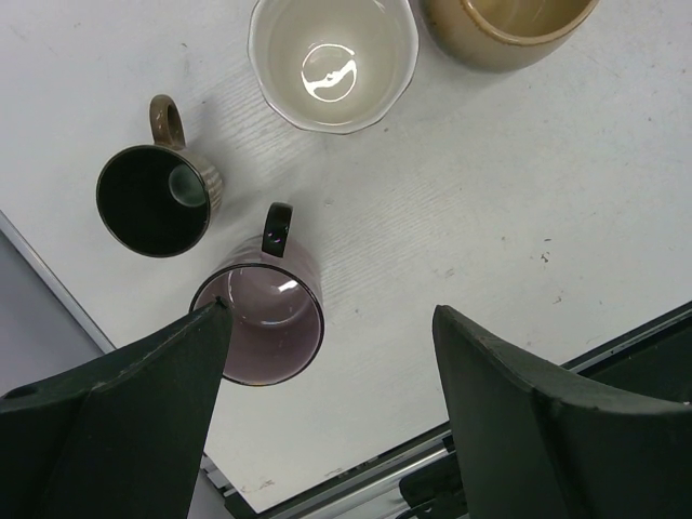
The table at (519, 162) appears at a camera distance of 339mm.
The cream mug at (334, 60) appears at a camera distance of 310mm.
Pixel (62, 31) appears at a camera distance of 297mm.
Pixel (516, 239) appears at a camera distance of 358mm.
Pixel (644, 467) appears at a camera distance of 49mm.
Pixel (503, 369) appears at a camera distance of 88mm.
